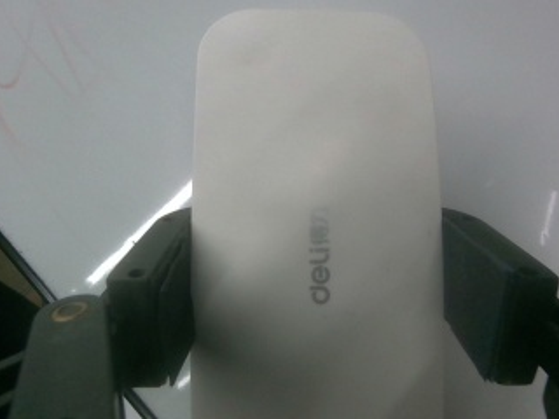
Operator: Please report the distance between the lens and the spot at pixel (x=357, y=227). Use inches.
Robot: Around 3.6 in
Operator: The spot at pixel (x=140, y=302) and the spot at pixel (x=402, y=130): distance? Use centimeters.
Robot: Around 7.2 cm
